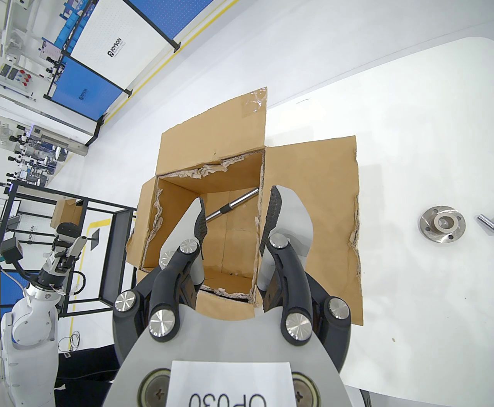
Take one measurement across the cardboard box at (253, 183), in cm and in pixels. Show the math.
Actual size ≈ 35.9 cm
Endpoints: (242, 306), (262, 88)
Size in pixels = √((262 - 242)² + (306 - 88)²) = 219 px
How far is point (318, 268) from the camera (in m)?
0.223
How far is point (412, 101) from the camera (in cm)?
31.3
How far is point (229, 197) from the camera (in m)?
0.499
